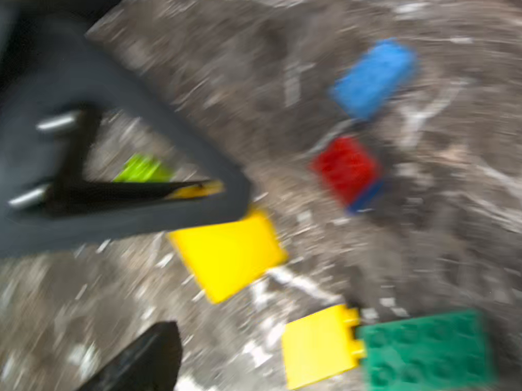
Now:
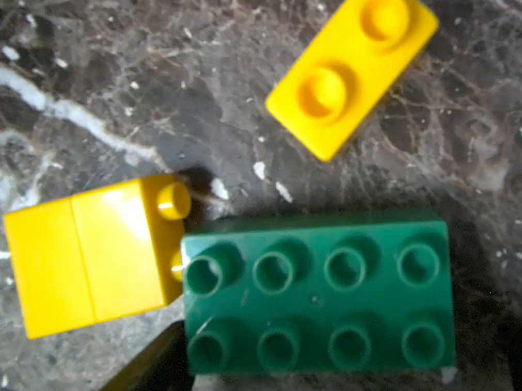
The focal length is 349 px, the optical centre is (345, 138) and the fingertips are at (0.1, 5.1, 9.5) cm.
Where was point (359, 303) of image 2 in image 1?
[442, 352]
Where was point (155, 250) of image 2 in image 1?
[345, 341]
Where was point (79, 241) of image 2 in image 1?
[314, 337]
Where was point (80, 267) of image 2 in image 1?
[314, 350]
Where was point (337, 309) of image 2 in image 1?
[433, 356]
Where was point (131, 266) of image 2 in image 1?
[335, 350]
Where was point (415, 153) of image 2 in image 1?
[460, 287]
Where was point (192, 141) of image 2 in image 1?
[355, 290]
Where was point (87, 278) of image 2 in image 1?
[316, 357]
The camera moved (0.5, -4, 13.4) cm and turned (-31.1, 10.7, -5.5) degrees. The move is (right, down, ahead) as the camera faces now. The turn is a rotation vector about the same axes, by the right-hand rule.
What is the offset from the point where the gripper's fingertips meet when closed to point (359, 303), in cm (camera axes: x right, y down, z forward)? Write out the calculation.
Same point in image 1: (442, 352)
Lens distortion: small, but non-square pixels can throw off triangulation
Estimated depth: about 8.0 cm
Right of the camera: about 0.3 cm
Down from the camera: about 3.5 cm
From the fingertips = (right, down, depth) - fingertips = (0.3, 3.5, 8.0) - (0.1, 5.1, 9.5) = (0.2, -1.6, -1.5) cm
Is that point where the fingertips would close? no
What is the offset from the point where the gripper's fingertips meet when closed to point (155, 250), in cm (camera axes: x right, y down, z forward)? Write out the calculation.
Same point in image 1: (345, 341)
Lens distortion: small, but non-square pixels can throw off triangulation
Estimated depth: about 8.8 cm
Right of the camera = (x - centre x) * depth / focal length = (155 - 345) * 8.8 / 349 = -4.8 cm
Down from the camera = (y - centre y) * depth / focal length = (250 - 138) * 8.8 / 349 = 2.8 cm
From the fingertips = (right, down, depth) - fingertips = (-4.8, 2.8, 8.8) - (0.1, 5.1, 9.5) = (-4.9, -2.3, -0.7) cm
Is that point where the fingertips would close? no
